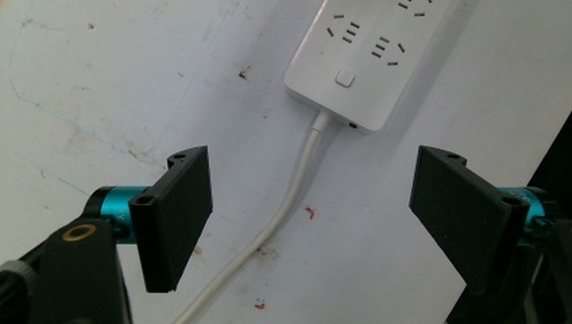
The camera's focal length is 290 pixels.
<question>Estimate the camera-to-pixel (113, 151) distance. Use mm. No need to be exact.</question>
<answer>About 272 mm.</answer>
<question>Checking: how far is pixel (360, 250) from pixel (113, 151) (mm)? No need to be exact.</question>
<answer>About 242 mm.</answer>
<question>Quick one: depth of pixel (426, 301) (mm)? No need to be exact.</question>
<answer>About 247 mm.</answer>
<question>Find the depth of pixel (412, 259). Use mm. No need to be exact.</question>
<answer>About 248 mm.</answer>
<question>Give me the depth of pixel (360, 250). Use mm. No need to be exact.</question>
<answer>About 252 mm.</answer>
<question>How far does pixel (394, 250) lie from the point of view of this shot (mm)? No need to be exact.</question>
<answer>About 250 mm.</answer>
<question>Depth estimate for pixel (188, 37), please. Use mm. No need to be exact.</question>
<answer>About 265 mm.</answer>
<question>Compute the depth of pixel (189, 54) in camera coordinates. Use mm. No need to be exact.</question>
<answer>About 265 mm.</answer>
